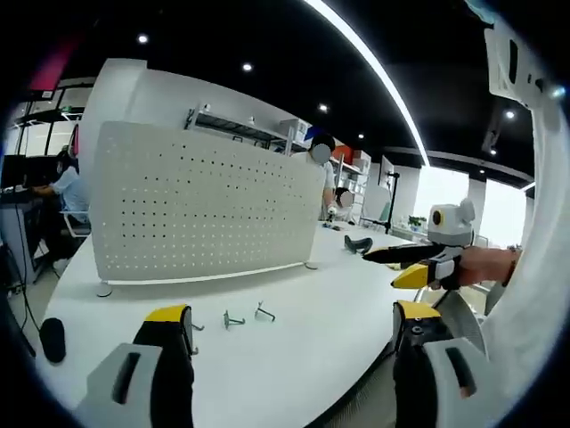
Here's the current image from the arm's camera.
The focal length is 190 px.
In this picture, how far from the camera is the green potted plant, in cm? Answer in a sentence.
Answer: That's 343.4 centimetres.
